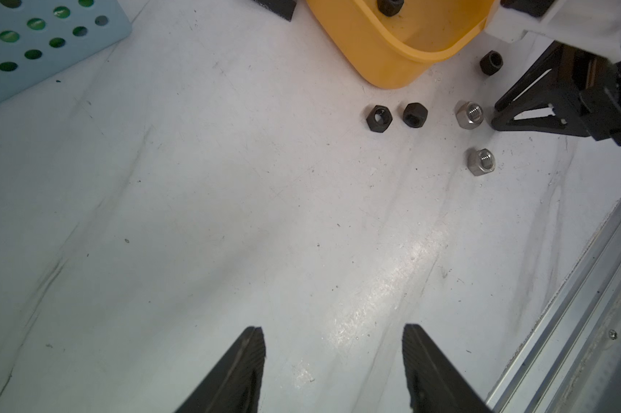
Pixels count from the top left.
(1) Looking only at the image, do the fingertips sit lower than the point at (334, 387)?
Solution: no
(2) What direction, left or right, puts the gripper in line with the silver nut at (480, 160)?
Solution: right
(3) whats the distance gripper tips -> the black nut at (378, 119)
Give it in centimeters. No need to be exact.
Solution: approximately 19 cm
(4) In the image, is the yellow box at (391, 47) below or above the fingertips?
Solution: above
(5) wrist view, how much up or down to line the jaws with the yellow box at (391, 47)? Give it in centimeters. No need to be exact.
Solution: up: 10 cm
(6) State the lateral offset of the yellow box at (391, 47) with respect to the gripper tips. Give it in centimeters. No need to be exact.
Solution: right: 5 cm
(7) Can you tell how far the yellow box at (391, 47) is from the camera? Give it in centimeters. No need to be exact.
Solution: approximately 18 cm
